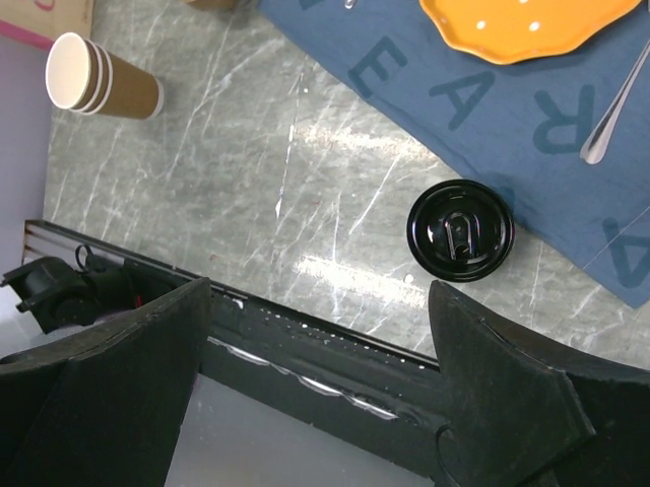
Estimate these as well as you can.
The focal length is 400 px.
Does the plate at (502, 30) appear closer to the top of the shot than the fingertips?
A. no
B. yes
B.

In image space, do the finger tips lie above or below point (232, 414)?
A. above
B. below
A.

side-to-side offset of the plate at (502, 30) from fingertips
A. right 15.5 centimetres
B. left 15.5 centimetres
A.

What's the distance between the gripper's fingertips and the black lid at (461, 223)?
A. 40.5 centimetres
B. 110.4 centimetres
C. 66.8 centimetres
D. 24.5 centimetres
D.

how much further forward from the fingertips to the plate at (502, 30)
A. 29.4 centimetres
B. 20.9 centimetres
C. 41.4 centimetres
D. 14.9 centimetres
A.

